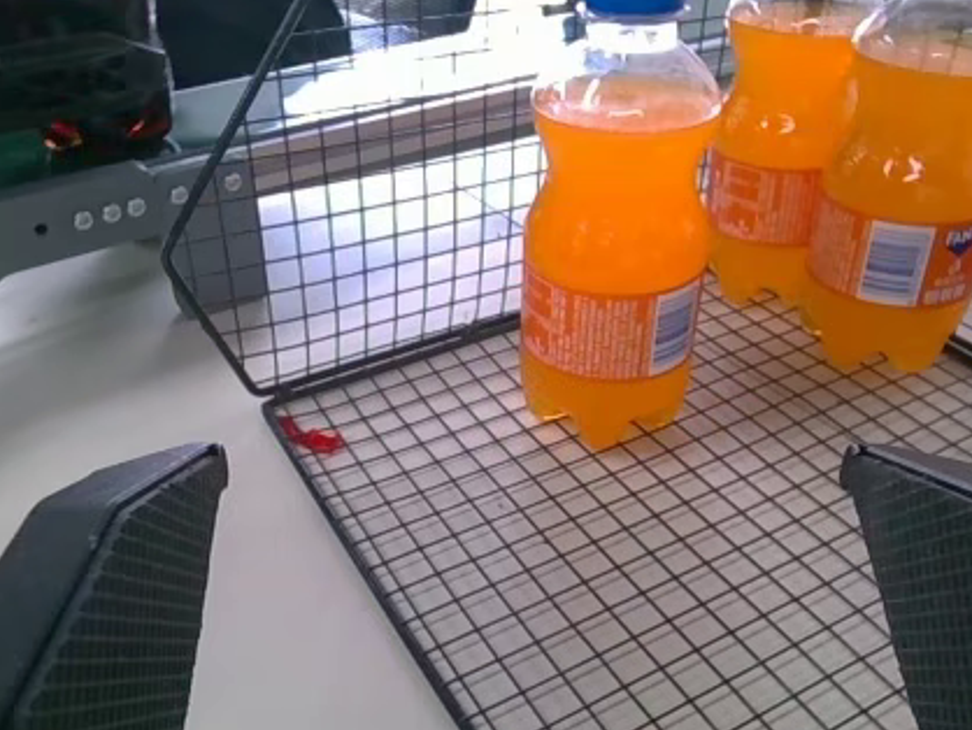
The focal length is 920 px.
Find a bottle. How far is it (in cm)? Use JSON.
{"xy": [629, 101], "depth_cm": 27.1}
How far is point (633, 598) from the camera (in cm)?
27.4
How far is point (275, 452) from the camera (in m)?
0.34
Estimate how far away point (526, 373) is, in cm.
33.3
